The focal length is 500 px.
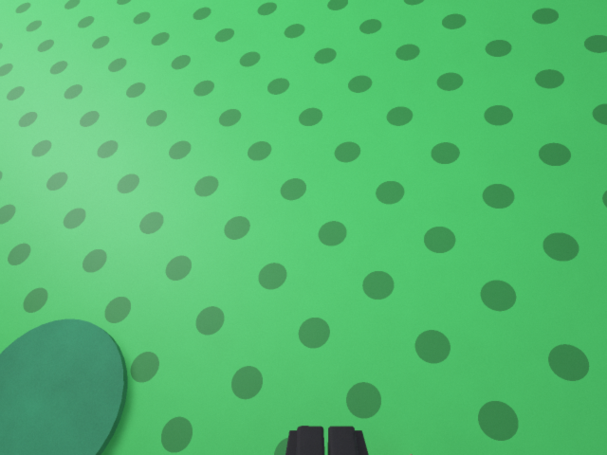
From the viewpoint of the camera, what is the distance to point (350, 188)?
0.961 ft

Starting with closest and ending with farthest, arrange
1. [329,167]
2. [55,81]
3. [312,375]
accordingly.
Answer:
[312,375] → [329,167] → [55,81]

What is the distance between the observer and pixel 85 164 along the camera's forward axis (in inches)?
13.89

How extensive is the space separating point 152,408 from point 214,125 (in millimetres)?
187

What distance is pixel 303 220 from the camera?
28.8cm

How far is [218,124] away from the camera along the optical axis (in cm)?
34.4

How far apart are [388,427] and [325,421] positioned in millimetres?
28

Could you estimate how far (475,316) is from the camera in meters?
0.239

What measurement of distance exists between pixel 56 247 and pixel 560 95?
0.323 meters

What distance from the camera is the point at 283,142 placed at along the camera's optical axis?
1.059 ft

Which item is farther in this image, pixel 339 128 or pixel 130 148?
pixel 130 148

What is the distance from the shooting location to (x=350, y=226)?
0.280 m

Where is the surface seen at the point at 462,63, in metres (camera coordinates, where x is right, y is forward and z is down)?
(0.103, 0.324, -0.106)

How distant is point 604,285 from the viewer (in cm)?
23.3

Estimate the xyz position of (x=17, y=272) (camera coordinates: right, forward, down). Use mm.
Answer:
(-181, 315, 28)

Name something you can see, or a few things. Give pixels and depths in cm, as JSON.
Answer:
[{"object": "coaster", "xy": [61, 390], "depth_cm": 26.2}]

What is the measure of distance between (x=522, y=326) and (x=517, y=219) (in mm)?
58

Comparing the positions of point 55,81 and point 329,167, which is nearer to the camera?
point 329,167
